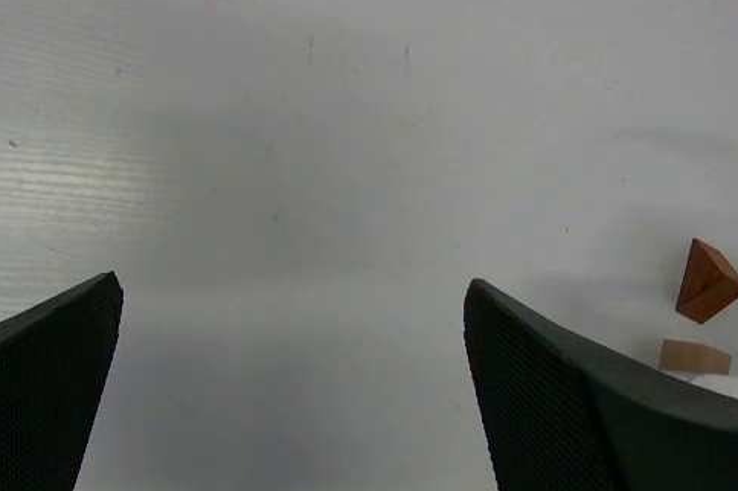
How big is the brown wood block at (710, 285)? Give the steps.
Physical size ≈ 4.8 cm
Opposite edges: (694, 319), (724, 258)
Apparent size = √((724 - 694)² + (319 - 258)²) = 68 px
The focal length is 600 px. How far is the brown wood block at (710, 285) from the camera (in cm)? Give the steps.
Depth = focal length · physical size / apparent size = 600 · 4.8 / 68 = 42.4 cm
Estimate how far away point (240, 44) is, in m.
0.341
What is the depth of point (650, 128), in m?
0.441
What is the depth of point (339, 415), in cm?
34.4
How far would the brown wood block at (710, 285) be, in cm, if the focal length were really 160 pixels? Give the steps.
Depth = focal length · physical size / apparent size = 160 · 4.8 / 68 = 11.3 cm
